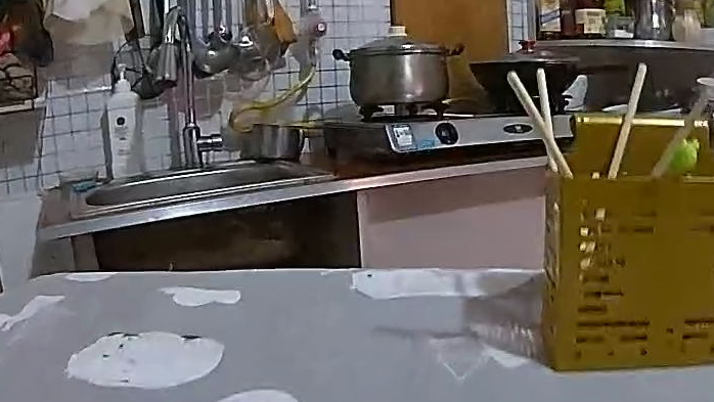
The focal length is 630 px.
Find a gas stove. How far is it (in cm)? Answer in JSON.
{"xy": [408, 133], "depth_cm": 133.1}
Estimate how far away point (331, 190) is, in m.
1.18
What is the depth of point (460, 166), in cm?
133.1
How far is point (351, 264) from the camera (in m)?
1.30
